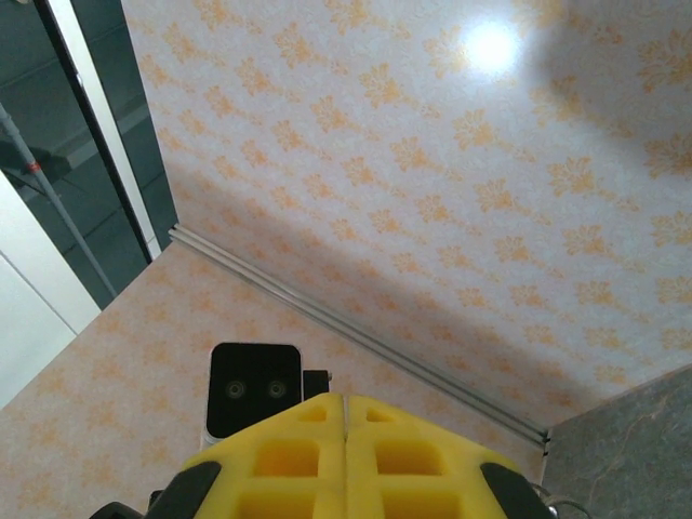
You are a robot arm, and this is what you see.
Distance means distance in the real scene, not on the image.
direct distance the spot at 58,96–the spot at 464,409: 274.5 centimetres
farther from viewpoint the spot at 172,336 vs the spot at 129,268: The spot at 129,268
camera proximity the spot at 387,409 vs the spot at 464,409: The spot at 387,409
